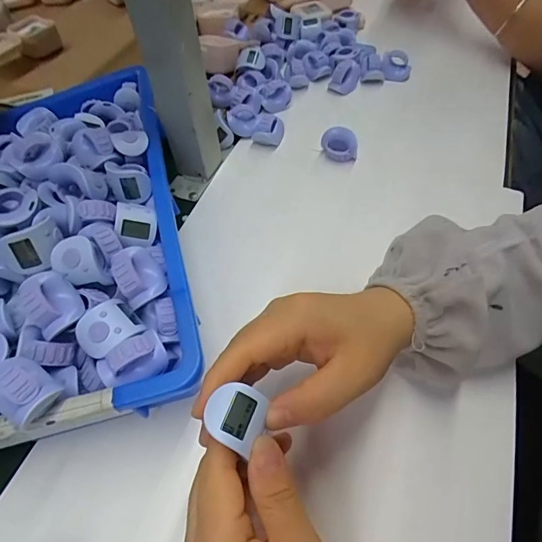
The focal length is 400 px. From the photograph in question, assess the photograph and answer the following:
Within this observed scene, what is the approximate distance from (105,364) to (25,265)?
0.296 ft

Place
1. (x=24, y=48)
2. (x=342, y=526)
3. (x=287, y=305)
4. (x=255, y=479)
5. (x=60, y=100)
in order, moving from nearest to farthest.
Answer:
1. (x=255, y=479)
2. (x=287, y=305)
3. (x=342, y=526)
4. (x=60, y=100)
5. (x=24, y=48)

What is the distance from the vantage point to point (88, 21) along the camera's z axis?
71.3cm

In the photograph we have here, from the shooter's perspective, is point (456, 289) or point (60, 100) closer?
point (456, 289)

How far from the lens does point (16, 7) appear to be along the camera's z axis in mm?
757

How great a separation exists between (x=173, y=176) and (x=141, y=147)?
10.0 cm

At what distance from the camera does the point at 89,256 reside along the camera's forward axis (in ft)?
0.888

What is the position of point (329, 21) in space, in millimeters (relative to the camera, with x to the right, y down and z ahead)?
(85, -363, 585)

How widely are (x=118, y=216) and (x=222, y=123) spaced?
196 mm

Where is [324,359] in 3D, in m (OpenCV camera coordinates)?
(0.030, 0.049, 0.223)

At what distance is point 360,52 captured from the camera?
0.531 meters

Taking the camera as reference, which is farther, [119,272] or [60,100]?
[60,100]

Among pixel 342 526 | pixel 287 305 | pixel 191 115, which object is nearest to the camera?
pixel 287 305

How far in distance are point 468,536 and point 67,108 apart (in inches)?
20.73

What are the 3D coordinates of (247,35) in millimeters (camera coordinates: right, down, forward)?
(-34, -345, 589)

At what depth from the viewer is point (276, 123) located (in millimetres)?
466

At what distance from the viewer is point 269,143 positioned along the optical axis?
461 mm

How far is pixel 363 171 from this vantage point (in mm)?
621

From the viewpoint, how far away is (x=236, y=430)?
0.197 m

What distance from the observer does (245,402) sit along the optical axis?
204 mm

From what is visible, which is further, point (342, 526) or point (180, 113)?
point (180, 113)

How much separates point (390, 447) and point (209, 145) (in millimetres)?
326

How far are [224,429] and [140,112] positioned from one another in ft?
1.080
